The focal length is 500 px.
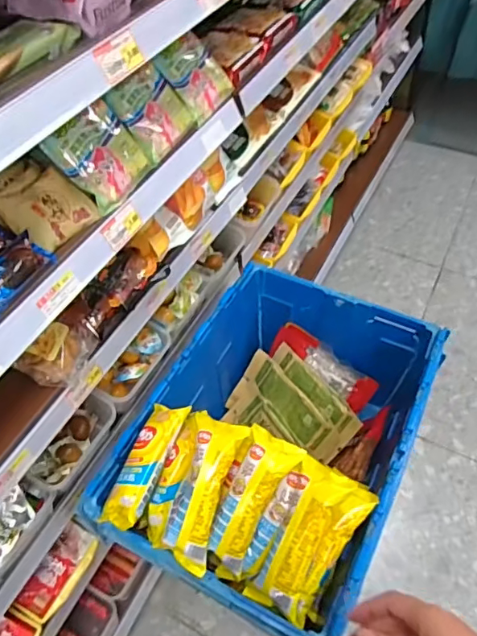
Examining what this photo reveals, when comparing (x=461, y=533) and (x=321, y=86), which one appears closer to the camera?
(x=321, y=86)

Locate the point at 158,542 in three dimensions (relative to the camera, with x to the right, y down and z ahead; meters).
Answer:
(-0.114, 0.319, 0.702)

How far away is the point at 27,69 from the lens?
19.40 inches

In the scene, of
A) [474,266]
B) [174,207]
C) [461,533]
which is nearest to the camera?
[174,207]

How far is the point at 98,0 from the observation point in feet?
1.74

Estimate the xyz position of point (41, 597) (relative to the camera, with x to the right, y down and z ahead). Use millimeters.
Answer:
(-350, 496, 866)

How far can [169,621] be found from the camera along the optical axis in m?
1.27

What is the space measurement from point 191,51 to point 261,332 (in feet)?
1.97

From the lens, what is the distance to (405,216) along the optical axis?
225.6 centimetres

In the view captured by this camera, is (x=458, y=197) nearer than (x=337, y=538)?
No

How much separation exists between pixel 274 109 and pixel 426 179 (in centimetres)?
153.3

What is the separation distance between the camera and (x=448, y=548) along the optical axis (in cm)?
140.2

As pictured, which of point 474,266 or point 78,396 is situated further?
point 474,266

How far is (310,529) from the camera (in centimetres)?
66.3

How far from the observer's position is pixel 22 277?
57.5cm

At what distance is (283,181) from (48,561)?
958 mm

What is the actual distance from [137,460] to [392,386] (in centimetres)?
58.4

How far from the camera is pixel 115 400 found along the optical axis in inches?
33.81

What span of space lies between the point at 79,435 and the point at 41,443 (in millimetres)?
184

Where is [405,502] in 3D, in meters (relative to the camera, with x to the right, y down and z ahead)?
(0.496, 0.550, 1.489)

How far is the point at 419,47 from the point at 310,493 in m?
2.29

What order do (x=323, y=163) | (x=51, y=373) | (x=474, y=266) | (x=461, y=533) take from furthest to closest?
1. (x=474, y=266)
2. (x=323, y=163)
3. (x=461, y=533)
4. (x=51, y=373)

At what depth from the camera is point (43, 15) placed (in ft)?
1.72
